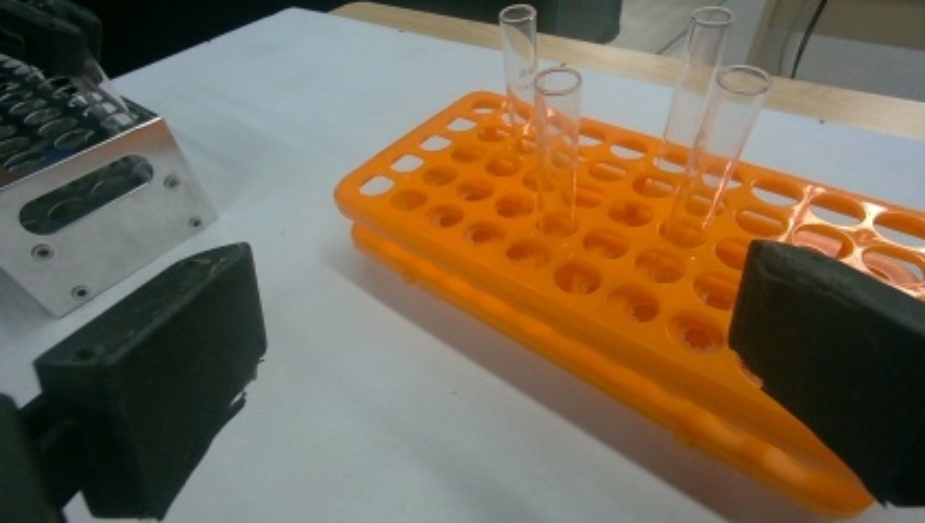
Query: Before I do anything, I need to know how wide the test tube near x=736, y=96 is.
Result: 1.4 cm.
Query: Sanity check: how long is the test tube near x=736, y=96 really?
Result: 7.0 cm.
